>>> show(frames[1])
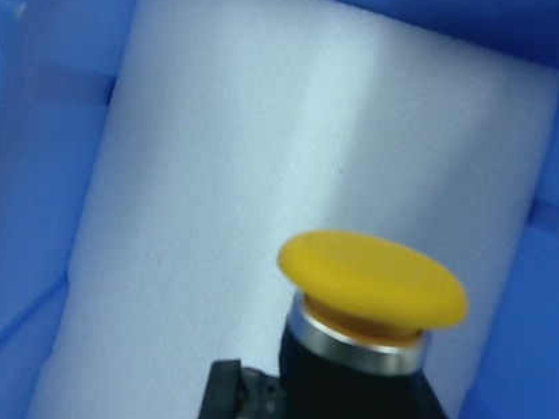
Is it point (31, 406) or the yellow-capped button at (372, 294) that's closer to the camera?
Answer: It looks like the yellow-capped button at (372, 294) is nearer.
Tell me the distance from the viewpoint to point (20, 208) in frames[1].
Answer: That's 17.5 cm.
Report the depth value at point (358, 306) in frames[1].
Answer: It's roughly 13.2 cm from the lens.
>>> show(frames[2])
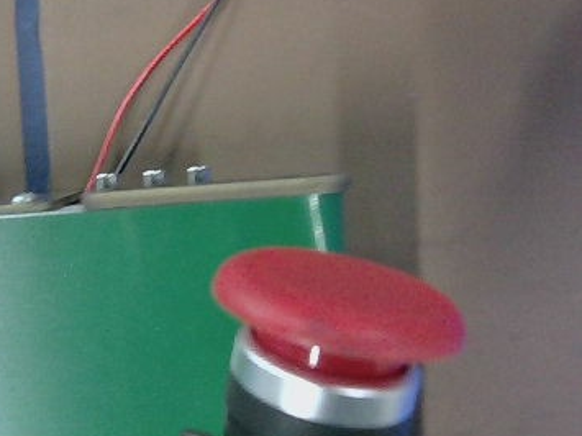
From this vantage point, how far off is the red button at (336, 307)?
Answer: 12.5 cm from the camera.
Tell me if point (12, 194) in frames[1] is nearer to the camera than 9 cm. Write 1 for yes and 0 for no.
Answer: 0
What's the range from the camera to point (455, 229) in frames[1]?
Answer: 25.9 cm from the camera.
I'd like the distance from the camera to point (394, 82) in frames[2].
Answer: The camera is 30.5 cm from point (394, 82) in frames[2].
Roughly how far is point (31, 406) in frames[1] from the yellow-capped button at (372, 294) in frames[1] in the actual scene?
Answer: Straight line: 18.6 cm.
